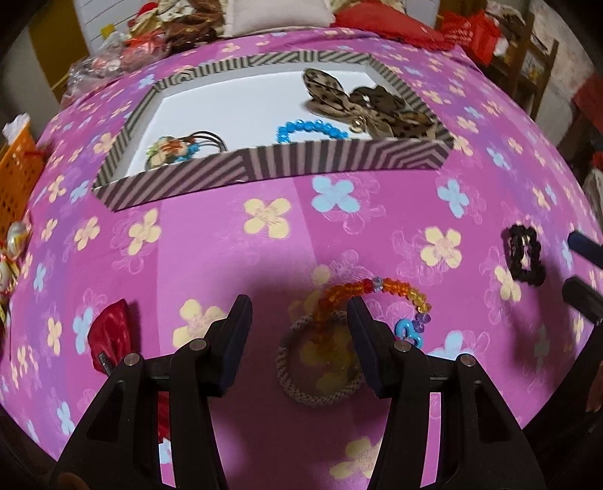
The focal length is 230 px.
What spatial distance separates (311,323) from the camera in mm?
133

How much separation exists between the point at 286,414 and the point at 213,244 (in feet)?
0.40

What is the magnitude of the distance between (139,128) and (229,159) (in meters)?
0.18

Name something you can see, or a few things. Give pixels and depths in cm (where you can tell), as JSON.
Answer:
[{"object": "orange bead bracelet", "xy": [339, 292]}, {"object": "striped box", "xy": [339, 158], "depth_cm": 16.7}, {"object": "flower hair tie", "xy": [170, 149]}, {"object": "red bow", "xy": [111, 332], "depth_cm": 11.1}, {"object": "grey braided ring", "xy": [283, 364]}, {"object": "blue bead bracelet", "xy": [313, 126]}]

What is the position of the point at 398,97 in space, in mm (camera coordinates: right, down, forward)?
(116, -173, 210)

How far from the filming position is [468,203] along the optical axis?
0.17 meters

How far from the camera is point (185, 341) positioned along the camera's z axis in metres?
0.13

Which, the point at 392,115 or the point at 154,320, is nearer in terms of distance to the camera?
the point at 154,320

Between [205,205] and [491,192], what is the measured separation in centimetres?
28.2

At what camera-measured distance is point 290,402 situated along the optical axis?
0.11 m

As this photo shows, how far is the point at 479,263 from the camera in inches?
5.79

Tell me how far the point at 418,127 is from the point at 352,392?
0.698ft

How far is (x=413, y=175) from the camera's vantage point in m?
0.18

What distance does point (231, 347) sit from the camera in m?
0.08

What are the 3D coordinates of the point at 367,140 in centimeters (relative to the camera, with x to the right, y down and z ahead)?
(5.0, -7.7, 15.0)

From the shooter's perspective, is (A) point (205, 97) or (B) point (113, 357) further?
(A) point (205, 97)

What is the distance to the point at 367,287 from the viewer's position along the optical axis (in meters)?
0.14

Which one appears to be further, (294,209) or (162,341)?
(294,209)
